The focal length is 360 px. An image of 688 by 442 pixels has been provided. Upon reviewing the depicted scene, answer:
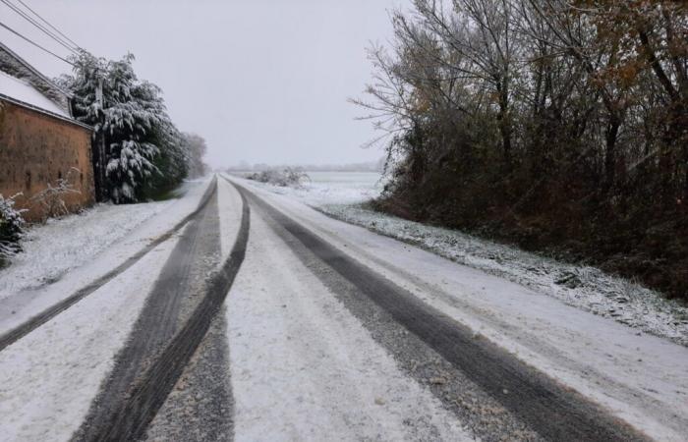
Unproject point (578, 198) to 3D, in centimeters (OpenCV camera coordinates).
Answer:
(516, -49, 802)

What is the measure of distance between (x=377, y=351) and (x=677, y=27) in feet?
23.7

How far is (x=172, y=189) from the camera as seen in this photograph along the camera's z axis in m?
34.3

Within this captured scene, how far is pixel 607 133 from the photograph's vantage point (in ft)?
26.1

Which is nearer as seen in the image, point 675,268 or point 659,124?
point 675,268

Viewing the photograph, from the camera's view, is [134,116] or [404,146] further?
[134,116]

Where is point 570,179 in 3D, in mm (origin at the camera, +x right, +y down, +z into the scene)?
(5219, -962, 8391)

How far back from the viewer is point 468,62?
473 inches

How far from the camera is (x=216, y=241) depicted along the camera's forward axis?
338 inches

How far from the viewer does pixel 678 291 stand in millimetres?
5176

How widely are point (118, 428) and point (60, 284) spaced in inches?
174

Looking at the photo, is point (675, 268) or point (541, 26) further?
point (541, 26)

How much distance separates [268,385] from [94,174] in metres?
21.6

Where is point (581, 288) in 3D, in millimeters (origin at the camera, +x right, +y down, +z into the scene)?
(3627, 1029, 5566)

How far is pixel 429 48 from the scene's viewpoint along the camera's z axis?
11336 mm

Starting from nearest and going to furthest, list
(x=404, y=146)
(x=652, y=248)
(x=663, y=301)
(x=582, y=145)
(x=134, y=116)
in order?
(x=663, y=301) < (x=652, y=248) < (x=582, y=145) < (x=404, y=146) < (x=134, y=116)

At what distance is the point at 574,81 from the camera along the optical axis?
27.7 ft

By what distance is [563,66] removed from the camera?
29.2 ft

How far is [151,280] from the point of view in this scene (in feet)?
18.6

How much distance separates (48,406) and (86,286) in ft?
10.9

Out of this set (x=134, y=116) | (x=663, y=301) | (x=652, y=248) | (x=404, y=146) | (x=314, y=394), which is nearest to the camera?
(x=314, y=394)

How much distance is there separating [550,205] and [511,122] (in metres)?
2.71

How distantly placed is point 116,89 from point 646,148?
24.4 meters
